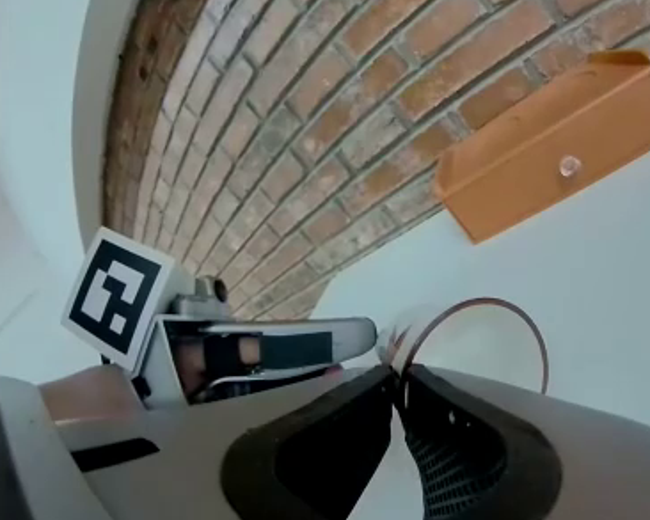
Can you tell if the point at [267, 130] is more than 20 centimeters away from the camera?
yes
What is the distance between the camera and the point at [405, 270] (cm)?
Depth: 35.4 centimeters.
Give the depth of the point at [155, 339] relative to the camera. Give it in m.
I'd say 0.134 meters.
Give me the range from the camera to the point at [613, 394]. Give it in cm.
Around 7.6 centimeters.
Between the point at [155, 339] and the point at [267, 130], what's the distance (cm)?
I'd say 41.0 centimeters.
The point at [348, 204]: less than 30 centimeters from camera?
no
